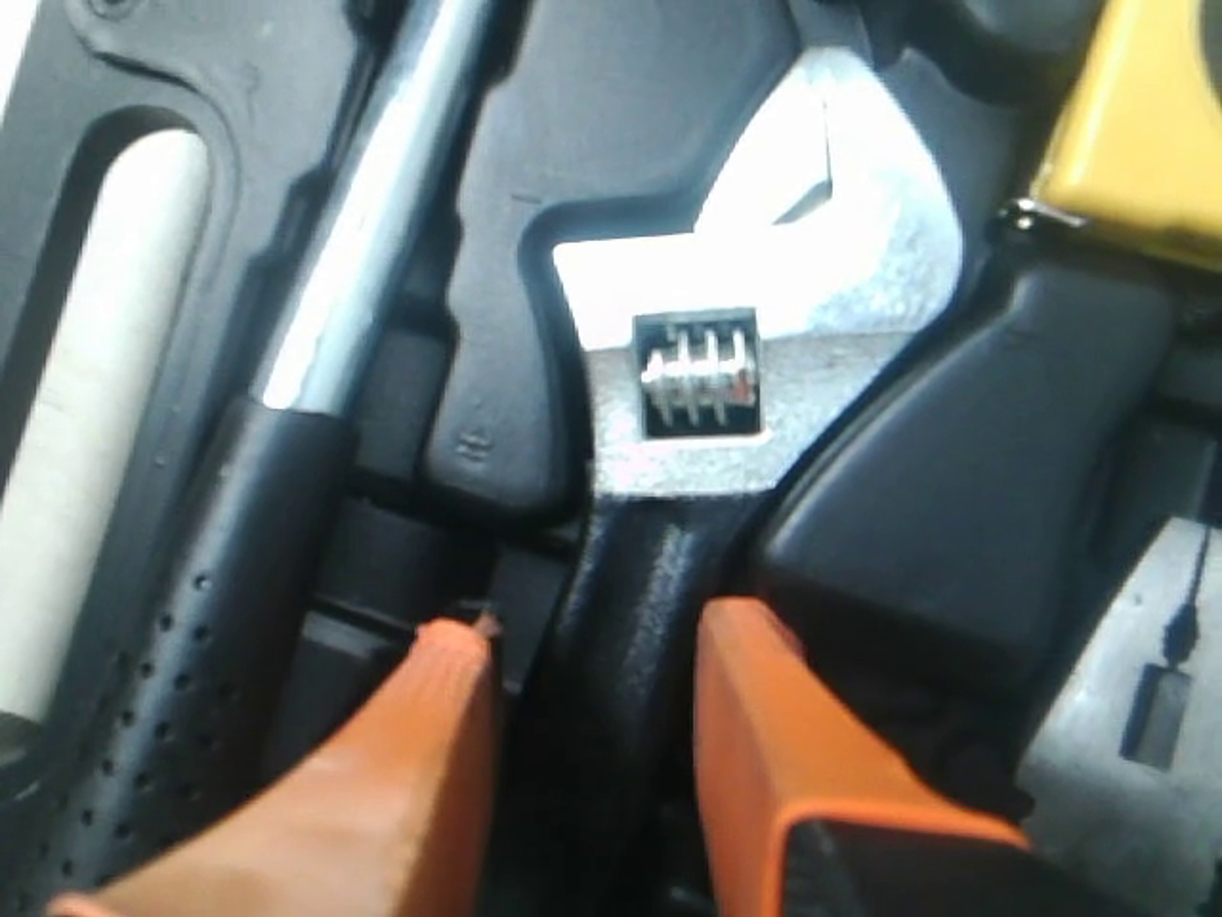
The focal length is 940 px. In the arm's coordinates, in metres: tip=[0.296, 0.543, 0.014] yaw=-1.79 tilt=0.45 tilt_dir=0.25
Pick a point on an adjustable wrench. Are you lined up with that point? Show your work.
Adjustable wrench: pixel (732, 335)
Where the gripper would land: (612, 661)
Offset right in the image ≈ 0.015 m
Offset up in the image ≈ 0.044 m
Image right, in the arm's axes = (cos(yaw), sin(yaw)) = (cos(-1.79), sin(-1.79)) = (-0.217, -0.976)
Image up, in the arm's axes = (-sin(yaw), cos(yaw)) = (0.976, -0.217)
Move = offset right × image right + offset up × image up = 0.015 × (-0.217, -0.976) + 0.044 × (0.976, -0.217) = (0.040, -0.024) m
Target = tip + move = (0.296, 0.543) + (0.040, -0.024) = (0.336, 0.519) m
Distance to move = √(0.040² + (-0.024)²) = 0.047 m
Lined up (within 0.02 m)? 0.047 ≥ 0.02, so no
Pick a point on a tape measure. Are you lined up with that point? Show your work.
Tape measure: pixel (1131, 167)
Where the gripper would land: (612, 661)
Offset right in the image ≈ 0.061 m
Offset up in the image ≈ 0.062 m
Image right, in the arm's axes = (cos(yaw), sin(yaw)) = (cos(-1.79), sin(-1.79)) = (-0.217, -0.976)
Image up, in the arm's axes = (-sin(yaw), cos(yaw)) = (0.976, -0.217)
Move = offset right × image right + offset up × image up = 0.061 × (-0.217, -0.976) + 0.062 × (0.976, -0.217) = (0.047, -0.073) m
Target = tip + move = (0.296, 0.543) + (0.047, -0.073) = (0.343, 0.470) m
Distance to move = √(0.047² + (-0.073)²) = 0.087 m
Lined up (within 0.02 m)? 0.087 ≥ 0.02, so no
